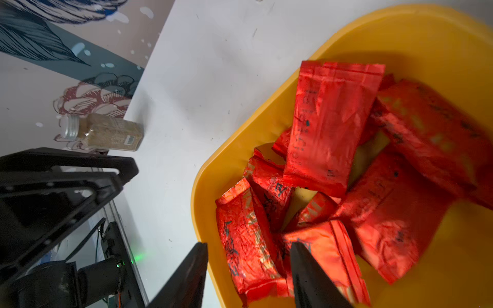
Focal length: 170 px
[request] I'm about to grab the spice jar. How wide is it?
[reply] roughly 5.9 centimetres
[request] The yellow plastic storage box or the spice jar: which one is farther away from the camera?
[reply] the spice jar
